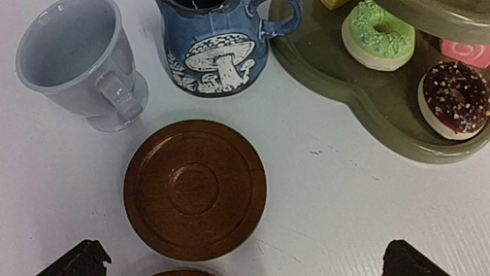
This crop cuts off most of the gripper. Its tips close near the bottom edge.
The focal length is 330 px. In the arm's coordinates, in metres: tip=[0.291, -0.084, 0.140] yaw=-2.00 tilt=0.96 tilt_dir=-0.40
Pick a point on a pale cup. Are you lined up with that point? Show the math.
Pale cup: pixel (81, 60)
Spot straight below the gripper: (255, 264)
Error right in the picture ≈ -0.139 m
Error up in the picture ≈ 0.143 m
Picture right, in the arm's axes = (cos(yaw), sin(yaw)) = (cos(-2.00), sin(-2.00)) = (-0.416, -0.909)
Picture up, in the arm's axes = (-sin(yaw), cos(yaw)) = (0.909, -0.416)
Move = error right * picture right + error up * picture up = -0.139 * (-0.416, -0.909) + 0.143 * (0.909, -0.416) = (0.188, 0.067) m
Goal = tip + move = (0.291, -0.084) + (0.188, 0.067) = (0.479, -0.017) m
Distance to move = sqrt(0.188^2 + 0.067^2) = 0.200 m
Lined up (within 0.02 m)? 0.200 >= 0.02, so no
